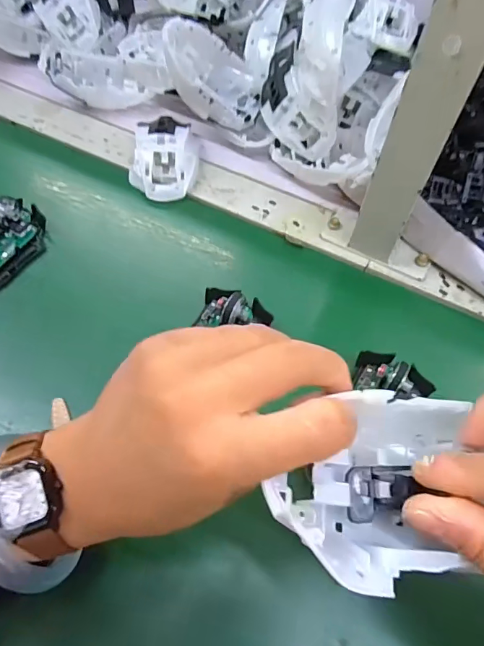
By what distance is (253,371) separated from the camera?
5.81 inches

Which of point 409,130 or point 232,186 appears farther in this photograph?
point 232,186

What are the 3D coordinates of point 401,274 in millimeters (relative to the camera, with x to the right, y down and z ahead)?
(137, -42, 372)

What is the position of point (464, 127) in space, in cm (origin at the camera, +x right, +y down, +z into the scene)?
(20.4, -17.8, 39.5)

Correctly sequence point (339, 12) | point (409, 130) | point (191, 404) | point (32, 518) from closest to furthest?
point (191, 404)
point (32, 518)
point (409, 130)
point (339, 12)

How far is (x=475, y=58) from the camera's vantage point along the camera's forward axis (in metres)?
0.237

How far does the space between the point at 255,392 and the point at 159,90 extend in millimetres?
440

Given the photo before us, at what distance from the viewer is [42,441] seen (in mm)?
177

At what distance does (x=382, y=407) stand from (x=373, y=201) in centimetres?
21.0

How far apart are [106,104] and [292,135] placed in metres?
0.213

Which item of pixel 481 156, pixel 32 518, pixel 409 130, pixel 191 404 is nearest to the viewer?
pixel 191 404

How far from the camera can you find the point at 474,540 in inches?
5.79

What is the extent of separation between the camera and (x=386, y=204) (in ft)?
1.084

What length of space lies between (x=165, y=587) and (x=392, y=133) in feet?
1.059

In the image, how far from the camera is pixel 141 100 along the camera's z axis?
1.589ft

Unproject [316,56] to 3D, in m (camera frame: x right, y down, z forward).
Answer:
(0.059, -0.211, 0.343)

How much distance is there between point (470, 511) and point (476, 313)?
0.806 ft

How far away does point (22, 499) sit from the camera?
0.536 ft

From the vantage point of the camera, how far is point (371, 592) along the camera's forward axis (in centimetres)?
13.9

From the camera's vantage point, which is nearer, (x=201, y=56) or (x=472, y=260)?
(x=472, y=260)

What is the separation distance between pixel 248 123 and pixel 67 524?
0.396m

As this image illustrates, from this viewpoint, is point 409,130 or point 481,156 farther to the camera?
point 481,156

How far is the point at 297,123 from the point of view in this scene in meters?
0.409
